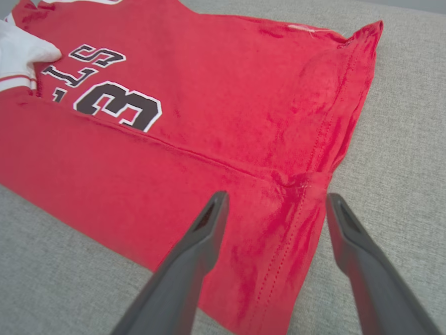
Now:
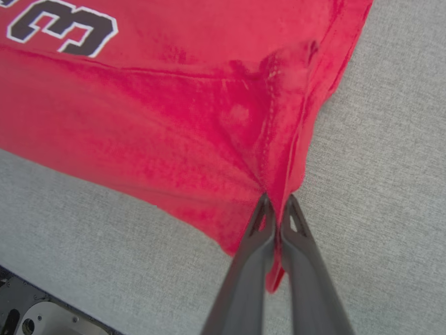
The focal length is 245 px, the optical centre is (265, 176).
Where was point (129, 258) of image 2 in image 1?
out of view
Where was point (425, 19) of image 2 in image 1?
[445, 147]
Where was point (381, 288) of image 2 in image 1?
out of view
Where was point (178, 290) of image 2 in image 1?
out of view
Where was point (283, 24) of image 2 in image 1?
[305, 161]
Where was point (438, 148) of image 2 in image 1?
out of view
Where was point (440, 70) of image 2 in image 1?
out of view
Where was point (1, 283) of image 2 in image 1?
out of view
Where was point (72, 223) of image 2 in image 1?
out of view
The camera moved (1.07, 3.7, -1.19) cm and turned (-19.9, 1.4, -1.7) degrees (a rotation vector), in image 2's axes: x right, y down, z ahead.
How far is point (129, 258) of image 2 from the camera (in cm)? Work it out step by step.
Same point in image 1: out of view, so can't triangulate
Estimated depth ≈ 17.3 cm
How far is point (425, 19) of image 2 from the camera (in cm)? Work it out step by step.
Same point in image 1: (445, 147)
Lens distortion: too large to triangulate
Estimated depth ≈ 16.6 cm
